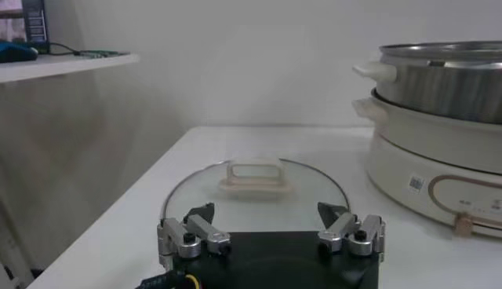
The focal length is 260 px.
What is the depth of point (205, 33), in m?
0.682
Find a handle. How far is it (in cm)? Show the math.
Location: (382, 72)
Edge pixels: (355, 71), (396, 71)
Size in pixels = 396 - 355 = 41 px
Actual size ~ 5.5 cm
Depth = focal length * actual size / size in pixels = 260 * 5.5 / 41 = 34.9 cm
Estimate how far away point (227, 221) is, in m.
0.368
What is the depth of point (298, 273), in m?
0.136
